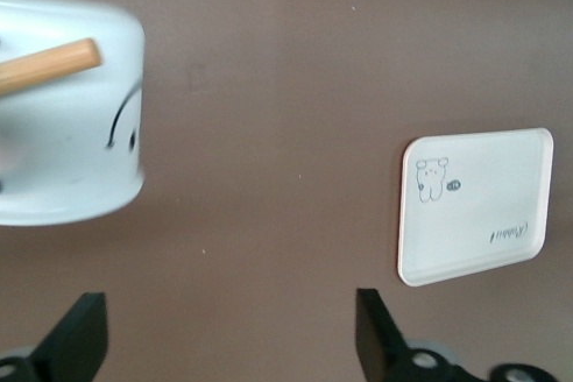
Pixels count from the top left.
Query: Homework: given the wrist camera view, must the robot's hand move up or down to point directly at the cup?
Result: Up
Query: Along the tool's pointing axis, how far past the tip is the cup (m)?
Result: 0.028 m
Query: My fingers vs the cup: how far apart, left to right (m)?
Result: Left: 0.081 m
